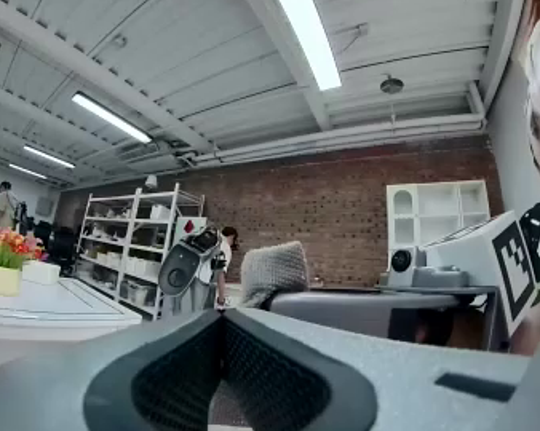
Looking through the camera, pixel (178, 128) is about 126.4 inches away.
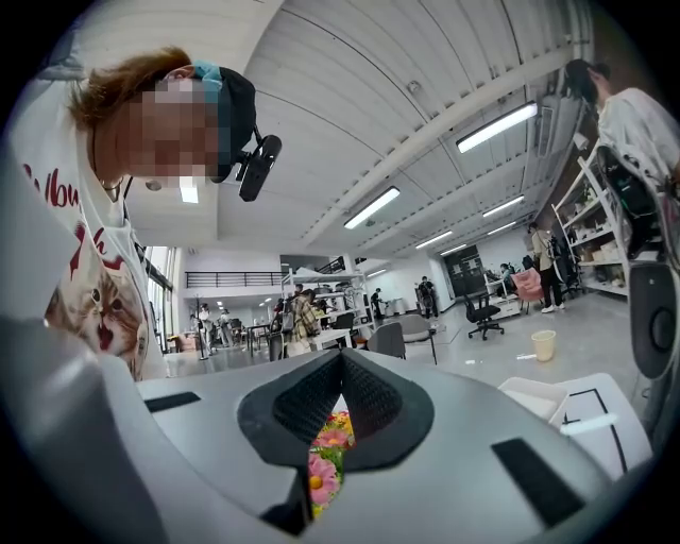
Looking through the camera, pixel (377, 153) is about 74.3 inches away.
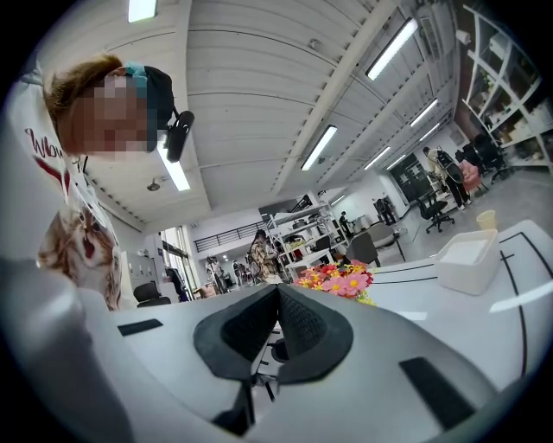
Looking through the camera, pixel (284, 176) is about 130.4 inches away.
